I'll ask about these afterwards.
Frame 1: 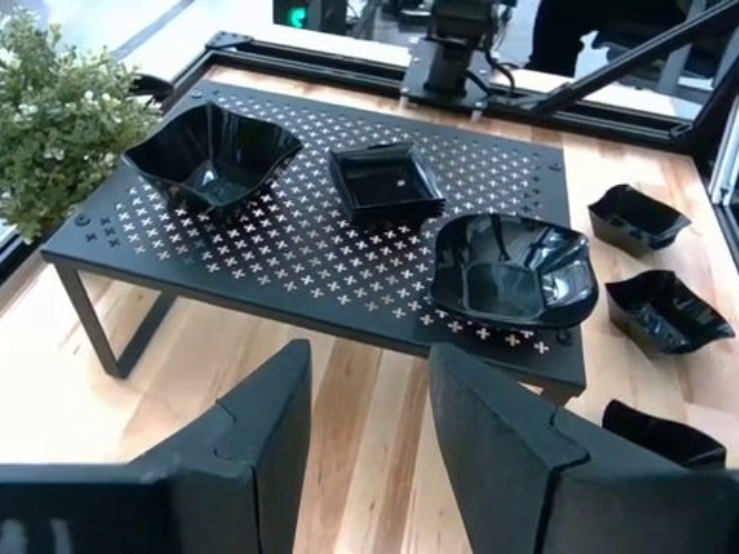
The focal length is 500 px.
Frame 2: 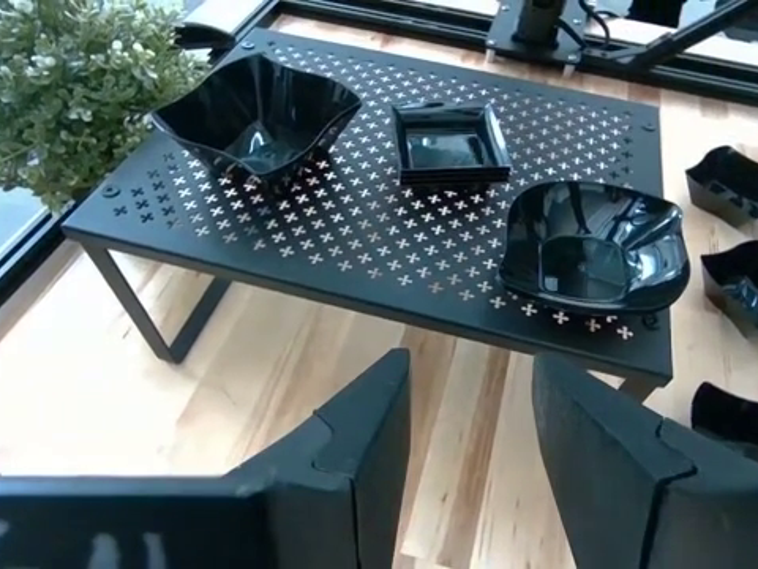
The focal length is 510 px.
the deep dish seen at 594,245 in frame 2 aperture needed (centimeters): 8.7
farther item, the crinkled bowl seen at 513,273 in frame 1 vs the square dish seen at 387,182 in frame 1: square dish
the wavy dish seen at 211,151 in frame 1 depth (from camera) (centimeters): 35.8
